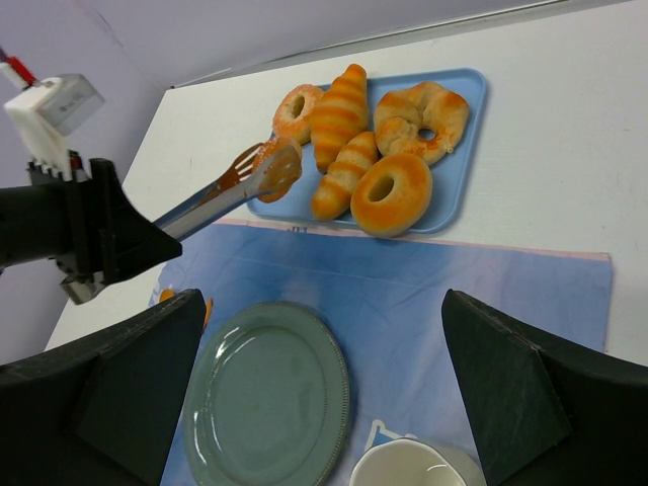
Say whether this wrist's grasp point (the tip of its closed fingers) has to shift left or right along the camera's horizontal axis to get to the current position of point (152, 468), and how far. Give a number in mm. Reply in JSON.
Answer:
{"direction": "left", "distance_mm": 46}

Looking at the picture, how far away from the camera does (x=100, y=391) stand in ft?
0.271

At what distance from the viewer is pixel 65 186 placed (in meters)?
0.290

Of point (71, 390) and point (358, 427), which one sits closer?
point (71, 390)

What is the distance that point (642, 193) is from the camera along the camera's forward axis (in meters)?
0.345

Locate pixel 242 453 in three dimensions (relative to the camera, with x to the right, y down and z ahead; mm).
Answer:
(-84, 229, 428)

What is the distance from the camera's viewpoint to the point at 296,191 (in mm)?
553

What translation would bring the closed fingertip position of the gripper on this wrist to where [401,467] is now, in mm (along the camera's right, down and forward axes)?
(57, 140, 132)

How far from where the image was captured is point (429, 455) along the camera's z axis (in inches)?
10.60

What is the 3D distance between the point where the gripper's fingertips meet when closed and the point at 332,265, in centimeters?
32.4

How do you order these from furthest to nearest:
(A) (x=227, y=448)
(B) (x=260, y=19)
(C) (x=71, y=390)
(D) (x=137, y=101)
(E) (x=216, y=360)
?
(D) (x=137, y=101)
(B) (x=260, y=19)
(E) (x=216, y=360)
(A) (x=227, y=448)
(C) (x=71, y=390)

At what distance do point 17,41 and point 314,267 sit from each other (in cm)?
66.3

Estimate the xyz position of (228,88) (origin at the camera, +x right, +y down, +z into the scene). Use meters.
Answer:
(-0.175, -0.290, 0.755)

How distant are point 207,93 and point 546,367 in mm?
822

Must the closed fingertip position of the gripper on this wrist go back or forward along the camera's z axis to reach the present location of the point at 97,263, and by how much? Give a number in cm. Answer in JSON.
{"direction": "forward", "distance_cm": 16.6}

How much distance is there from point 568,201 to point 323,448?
0.330m

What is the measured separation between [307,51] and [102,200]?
0.510m

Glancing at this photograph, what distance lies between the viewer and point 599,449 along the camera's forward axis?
0.063 m

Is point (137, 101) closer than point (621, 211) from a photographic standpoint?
No

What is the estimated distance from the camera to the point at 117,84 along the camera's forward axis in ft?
2.694

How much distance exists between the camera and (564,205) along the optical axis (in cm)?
37.3

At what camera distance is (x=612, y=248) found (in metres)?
0.339

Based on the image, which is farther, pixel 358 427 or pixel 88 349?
pixel 358 427

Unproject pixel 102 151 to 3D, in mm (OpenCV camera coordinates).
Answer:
(-445, -184, 809)

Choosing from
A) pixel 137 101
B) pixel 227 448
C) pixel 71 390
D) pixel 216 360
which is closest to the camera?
pixel 71 390

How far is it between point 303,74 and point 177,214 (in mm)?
384

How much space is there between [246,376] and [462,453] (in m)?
0.255
